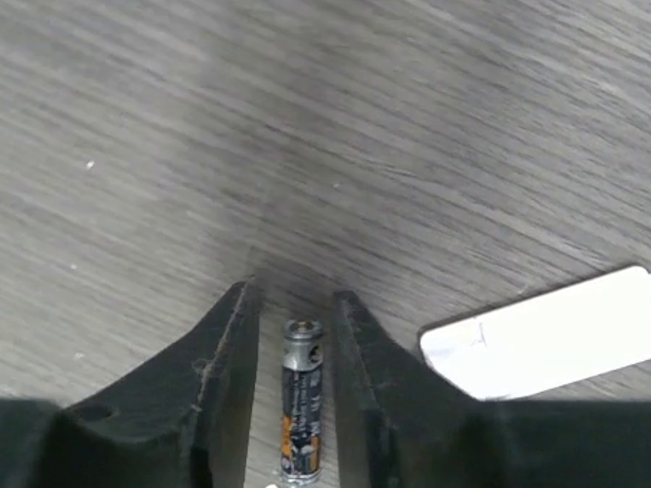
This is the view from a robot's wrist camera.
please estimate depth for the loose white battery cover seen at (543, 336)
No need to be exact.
~0.15 m
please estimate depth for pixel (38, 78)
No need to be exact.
~0.14 m
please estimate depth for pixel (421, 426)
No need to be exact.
~0.07 m
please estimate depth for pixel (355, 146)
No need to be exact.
~0.14 m
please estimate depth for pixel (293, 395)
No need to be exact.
~0.15 m
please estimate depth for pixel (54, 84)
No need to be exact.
~0.14 m
